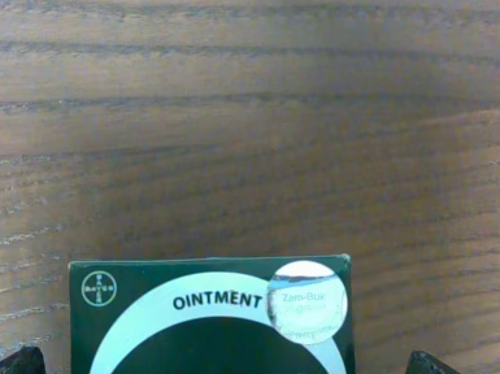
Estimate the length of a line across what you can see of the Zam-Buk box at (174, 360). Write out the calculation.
True size ≈ 5.9 cm
Edge pixels: (70, 360), (353, 360)
Size in pixels = 353 - 70 = 283 px
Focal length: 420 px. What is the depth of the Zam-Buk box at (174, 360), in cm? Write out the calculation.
Depth = focal length · true size / size in pixels = 420 · 5.9 / 283 = 8.8 cm
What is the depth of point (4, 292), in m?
0.114
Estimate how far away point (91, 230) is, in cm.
11.7
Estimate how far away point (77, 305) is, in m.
0.088
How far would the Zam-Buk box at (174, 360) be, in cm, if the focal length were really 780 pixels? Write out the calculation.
Depth = focal length · true size / size in pixels = 780 · 5.9 / 283 = 16.3 cm
